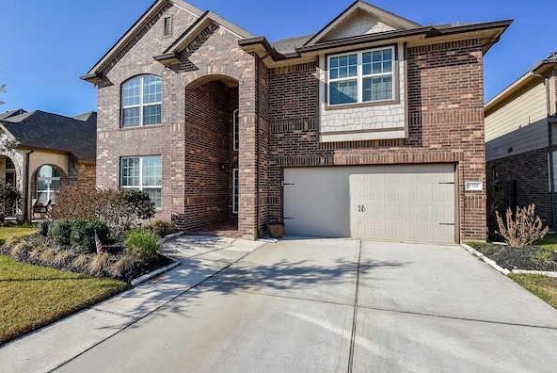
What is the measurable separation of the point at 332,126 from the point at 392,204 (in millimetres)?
3122

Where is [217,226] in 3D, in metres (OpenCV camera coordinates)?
(-2.31, 1.52, 10.43)

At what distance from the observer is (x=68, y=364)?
2.80 metres

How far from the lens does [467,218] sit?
26.0ft

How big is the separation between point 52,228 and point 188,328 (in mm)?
5704

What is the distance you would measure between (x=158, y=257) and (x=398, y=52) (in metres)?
8.71

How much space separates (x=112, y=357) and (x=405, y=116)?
863cm

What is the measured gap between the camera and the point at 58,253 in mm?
5920

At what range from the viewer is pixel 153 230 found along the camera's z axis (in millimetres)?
8379

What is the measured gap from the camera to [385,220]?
8634 millimetres

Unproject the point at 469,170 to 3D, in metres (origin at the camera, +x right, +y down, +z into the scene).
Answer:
(5.53, -0.48, 7.90)

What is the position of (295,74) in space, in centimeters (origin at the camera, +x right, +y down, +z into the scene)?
(61, -389, 947)

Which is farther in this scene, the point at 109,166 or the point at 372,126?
the point at 109,166

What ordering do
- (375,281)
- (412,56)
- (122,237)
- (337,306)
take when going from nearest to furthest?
(337,306) → (375,281) → (122,237) → (412,56)

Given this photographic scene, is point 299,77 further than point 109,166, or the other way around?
point 109,166

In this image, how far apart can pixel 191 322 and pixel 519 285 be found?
5.54m

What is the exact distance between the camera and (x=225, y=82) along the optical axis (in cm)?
1142

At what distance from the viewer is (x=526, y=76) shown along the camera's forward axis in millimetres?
10640

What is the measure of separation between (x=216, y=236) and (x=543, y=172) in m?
12.2

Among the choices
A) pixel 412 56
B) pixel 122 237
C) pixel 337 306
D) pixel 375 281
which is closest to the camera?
pixel 337 306

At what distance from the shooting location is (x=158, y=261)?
5915 millimetres

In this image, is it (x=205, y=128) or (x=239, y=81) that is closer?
(x=239, y=81)

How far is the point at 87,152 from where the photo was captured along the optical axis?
1476 centimetres
